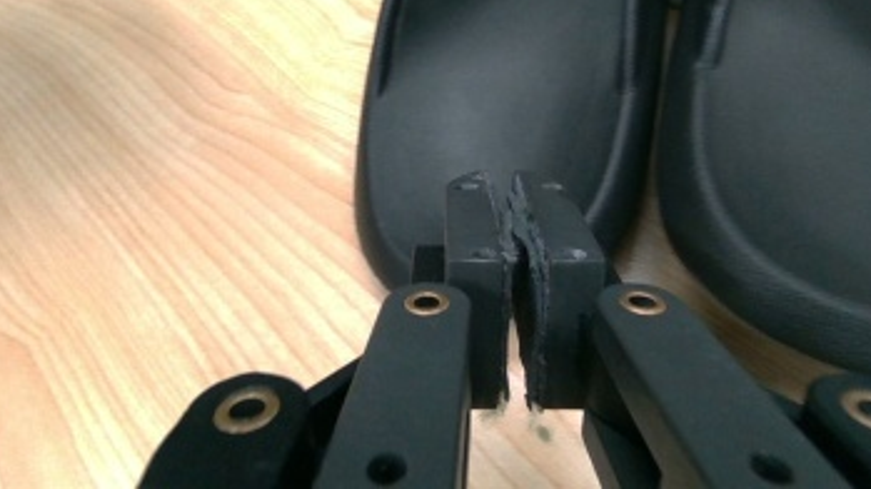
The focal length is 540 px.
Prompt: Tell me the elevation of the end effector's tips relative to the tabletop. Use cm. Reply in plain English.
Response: The tool tip's height over the tabletop is 5.7 centimeters.

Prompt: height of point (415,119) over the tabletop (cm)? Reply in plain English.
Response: Relative to the tabletop, the height of point (415,119) is 2.5 centimeters.

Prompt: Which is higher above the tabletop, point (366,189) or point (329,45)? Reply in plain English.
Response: The one that's higher is point (366,189).

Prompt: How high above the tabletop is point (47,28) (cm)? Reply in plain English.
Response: Relative to the tabletop, the height of point (47,28) is 0.0 centimeters.

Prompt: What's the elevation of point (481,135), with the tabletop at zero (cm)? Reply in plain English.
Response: Relative to the tabletop, the height of point (481,135) is 2.5 centimeters.

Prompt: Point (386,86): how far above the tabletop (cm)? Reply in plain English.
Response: Relative to the tabletop, the height of point (386,86) is 2.8 centimeters.

